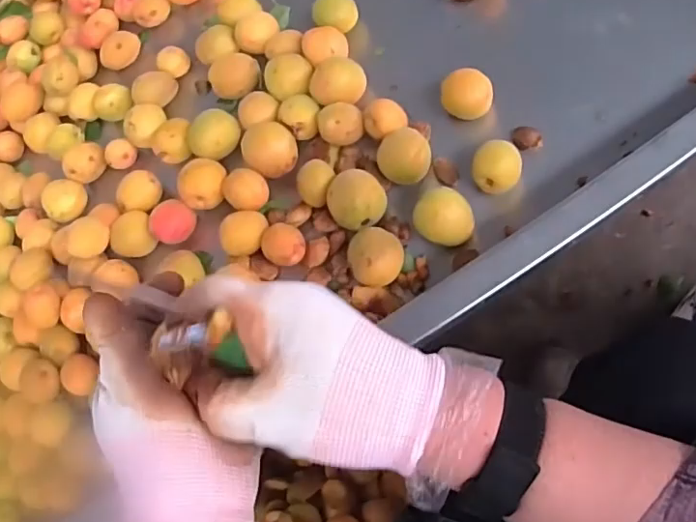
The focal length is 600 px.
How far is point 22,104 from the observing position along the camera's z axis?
566 millimetres

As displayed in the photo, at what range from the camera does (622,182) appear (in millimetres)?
388

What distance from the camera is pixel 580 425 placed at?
0.252m

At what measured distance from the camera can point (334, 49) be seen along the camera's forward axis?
50.9 centimetres

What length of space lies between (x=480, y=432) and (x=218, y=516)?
125 millimetres

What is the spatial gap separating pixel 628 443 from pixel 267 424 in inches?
6.57

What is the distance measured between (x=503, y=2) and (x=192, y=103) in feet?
1.046

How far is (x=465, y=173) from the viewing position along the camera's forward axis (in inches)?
18.31

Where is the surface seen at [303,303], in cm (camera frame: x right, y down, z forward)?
(-1.9, 1.8, 25.5)

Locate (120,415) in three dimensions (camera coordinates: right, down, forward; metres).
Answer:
(-0.103, 0.069, 0.250)

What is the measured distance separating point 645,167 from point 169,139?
0.397 meters

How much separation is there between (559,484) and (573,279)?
1.930 feet

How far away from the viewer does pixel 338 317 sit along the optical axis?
262mm

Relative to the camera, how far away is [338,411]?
24.4 cm

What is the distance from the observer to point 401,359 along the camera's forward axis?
10.29 inches

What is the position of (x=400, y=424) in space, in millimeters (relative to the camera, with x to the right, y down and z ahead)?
(23, 68, 245)

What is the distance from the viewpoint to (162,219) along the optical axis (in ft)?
1.632

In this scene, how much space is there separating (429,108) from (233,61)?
183 millimetres
